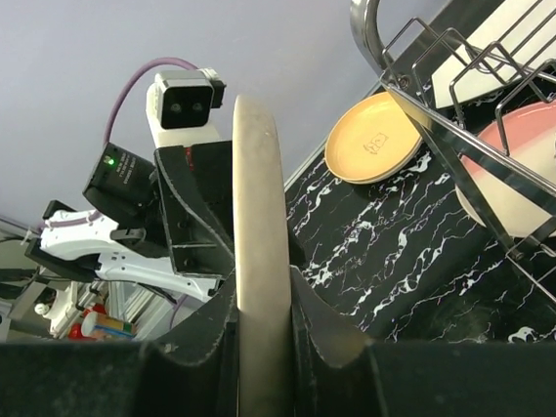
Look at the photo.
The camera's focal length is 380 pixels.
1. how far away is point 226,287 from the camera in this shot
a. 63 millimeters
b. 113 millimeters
b
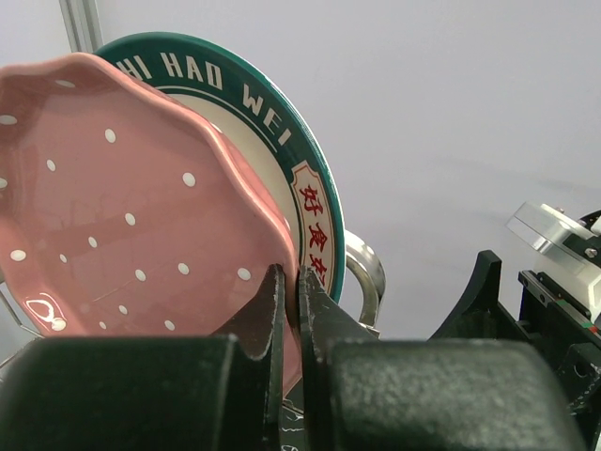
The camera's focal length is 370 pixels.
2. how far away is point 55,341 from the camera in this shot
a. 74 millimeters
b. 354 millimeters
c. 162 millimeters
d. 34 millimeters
d
